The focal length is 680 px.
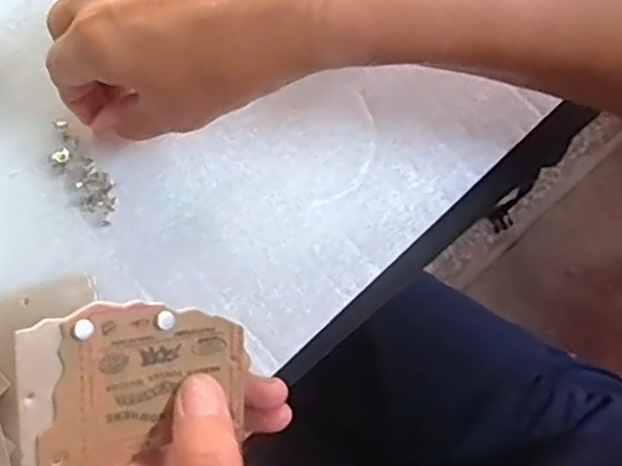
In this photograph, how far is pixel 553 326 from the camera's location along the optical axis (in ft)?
3.674

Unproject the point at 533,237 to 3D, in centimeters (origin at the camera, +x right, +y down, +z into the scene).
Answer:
(35.1, 0.5, 112.9)

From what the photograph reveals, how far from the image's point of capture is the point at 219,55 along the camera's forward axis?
24.8 centimetres

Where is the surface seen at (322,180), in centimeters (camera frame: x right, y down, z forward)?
(0.5, -2.6, 33.3)

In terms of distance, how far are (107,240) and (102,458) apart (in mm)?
114

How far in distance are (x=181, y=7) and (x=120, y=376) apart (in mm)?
137

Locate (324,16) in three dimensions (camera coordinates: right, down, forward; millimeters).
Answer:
(5, -78, 240)

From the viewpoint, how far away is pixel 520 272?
1.123 meters

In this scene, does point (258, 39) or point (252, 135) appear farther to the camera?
point (252, 135)

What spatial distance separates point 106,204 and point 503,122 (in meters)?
0.200

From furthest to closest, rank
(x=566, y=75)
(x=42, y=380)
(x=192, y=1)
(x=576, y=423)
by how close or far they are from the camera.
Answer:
(x=576, y=423), (x=566, y=75), (x=192, y=1), (x=42, y=380)

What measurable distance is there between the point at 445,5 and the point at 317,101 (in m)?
0.109

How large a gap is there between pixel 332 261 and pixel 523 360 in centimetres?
23.2

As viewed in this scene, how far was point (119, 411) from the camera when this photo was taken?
0.781 ft

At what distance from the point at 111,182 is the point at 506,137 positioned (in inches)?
7.70

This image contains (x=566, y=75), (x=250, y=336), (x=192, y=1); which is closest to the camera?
(x=192, y=1)

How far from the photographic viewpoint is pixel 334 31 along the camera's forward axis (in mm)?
242

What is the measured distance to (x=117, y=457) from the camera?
0.239 m

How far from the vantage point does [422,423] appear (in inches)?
17.43

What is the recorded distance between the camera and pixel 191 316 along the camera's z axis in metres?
0.251

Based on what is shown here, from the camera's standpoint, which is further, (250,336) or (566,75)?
(250,336)

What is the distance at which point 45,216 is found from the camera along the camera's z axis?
320 millimetres

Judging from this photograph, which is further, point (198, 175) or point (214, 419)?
point (198, 175)
